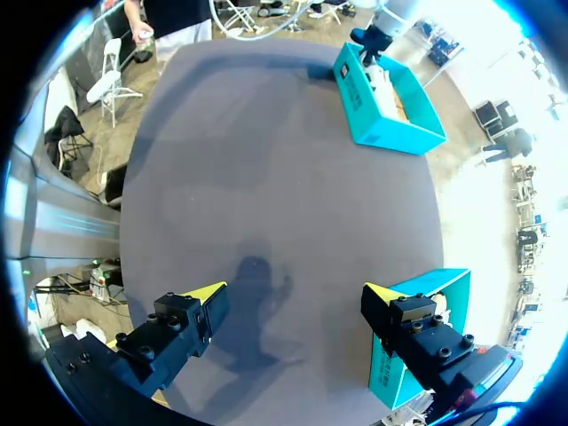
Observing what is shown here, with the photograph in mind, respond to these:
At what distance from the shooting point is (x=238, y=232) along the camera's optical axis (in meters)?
0.385

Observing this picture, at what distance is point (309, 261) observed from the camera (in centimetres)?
40.7

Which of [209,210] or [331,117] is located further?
[331,117]

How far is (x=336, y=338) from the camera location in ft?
1.278

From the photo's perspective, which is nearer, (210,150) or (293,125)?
(210,150)

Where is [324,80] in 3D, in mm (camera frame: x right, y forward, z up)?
(96, 510, 474)

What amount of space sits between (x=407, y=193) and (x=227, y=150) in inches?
20.62

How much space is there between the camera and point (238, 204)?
0.394 meters

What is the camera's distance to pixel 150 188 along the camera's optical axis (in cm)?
35.1

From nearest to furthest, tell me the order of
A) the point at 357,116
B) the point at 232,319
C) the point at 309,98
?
the point at 232,319 → the point at 357,116 → the point at 309,98

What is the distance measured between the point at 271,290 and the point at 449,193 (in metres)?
2.339

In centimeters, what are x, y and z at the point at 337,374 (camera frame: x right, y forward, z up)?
(11.4, 37.1, -43.3)

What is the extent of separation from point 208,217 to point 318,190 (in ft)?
0.852

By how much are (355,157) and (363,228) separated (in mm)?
194

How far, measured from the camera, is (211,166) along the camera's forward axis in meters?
0.393

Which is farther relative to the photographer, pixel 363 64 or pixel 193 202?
pixel 363 64

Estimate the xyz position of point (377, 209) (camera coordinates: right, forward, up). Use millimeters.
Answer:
(216, 465, 24)

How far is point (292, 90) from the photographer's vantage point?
475 mm

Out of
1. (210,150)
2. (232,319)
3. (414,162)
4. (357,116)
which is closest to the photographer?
(232,319)

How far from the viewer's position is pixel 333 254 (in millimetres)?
421

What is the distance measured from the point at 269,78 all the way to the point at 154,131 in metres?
0.383

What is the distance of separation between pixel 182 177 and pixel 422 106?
2.611 feet

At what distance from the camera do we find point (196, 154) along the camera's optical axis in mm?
389
